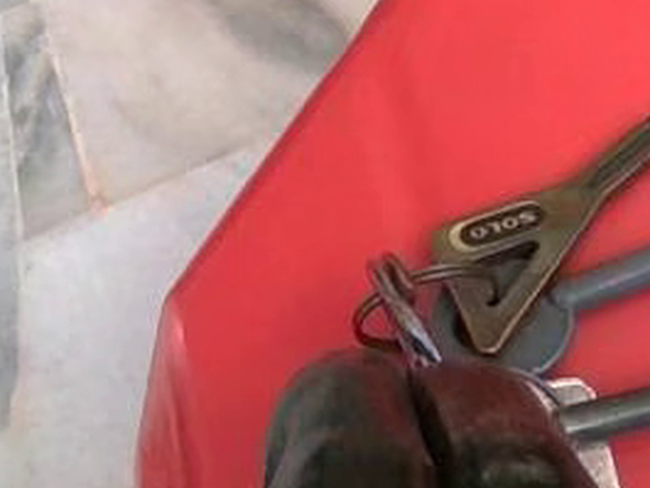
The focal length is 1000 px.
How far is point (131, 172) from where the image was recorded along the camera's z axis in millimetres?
705

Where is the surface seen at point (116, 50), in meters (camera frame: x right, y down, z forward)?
(-0.155, -0.142, 0.754)

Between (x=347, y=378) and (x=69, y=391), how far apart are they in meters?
0.591

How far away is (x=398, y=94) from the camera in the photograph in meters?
0.159

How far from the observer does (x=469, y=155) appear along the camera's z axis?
0.499 ft

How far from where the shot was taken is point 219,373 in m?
0.152

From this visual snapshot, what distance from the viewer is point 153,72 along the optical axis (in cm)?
73.8

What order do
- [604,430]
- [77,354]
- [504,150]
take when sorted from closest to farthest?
1. [604,430]
2. [504,150]
3. [77,354]

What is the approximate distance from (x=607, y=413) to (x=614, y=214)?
3.2 cm

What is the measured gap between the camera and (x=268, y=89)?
0.712 meters

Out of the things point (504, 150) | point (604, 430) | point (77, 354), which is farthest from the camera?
point (77, 354)

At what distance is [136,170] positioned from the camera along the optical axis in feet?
2.311

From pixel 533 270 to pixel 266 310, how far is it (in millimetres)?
41

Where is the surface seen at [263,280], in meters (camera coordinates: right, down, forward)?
(-0.010, 0.006, 0.154)

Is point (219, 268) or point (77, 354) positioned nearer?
point (219, 268)

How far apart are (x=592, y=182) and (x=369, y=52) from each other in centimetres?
4.3

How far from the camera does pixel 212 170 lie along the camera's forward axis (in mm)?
692

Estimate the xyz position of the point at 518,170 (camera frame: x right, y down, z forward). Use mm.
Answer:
(29, -11, 149)

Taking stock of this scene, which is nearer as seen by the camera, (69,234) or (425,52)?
(425,52)

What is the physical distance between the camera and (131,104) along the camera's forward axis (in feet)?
2.394

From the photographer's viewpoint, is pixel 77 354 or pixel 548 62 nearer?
pixel 548 62

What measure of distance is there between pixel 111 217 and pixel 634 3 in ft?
1.876

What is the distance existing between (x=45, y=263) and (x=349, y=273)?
0.573 metres
